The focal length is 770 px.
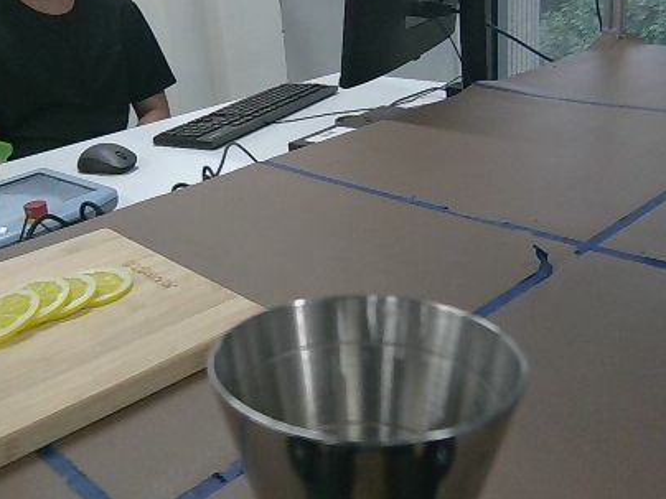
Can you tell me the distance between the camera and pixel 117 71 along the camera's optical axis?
1.719 metres

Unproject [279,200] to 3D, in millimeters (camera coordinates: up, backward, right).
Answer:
(48, -741, -52)

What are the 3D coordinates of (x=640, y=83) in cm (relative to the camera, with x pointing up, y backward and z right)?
(23.0, -106.6, 42.4)

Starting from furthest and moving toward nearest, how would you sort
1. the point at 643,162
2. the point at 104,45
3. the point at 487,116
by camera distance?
the point at 104,45 → the point at 487,116 → the point at 643,162

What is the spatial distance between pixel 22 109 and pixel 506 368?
5.157 ft

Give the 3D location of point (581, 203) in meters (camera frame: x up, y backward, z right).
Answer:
(0.041, -0.678, 0.216)

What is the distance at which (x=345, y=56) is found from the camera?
1.019 meters

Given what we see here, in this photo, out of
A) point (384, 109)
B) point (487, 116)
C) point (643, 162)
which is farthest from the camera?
point (384, 109)

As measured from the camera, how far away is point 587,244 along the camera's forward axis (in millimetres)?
598

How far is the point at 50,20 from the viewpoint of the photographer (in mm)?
1617

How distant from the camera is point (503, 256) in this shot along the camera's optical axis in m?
0.590

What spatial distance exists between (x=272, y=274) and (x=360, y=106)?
0.982m

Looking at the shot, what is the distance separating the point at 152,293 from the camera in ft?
1.752

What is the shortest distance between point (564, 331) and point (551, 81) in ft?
2.386

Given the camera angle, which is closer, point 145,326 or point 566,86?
point 145,326

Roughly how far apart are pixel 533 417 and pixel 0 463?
276 mm

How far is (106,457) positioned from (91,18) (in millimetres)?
1477

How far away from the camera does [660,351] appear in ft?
1.492

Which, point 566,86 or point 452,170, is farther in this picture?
point 566,86

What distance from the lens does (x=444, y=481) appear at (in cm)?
21.0

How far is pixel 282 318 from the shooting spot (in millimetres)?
267

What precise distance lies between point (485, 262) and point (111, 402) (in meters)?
0.292

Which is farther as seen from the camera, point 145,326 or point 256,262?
point 256,262
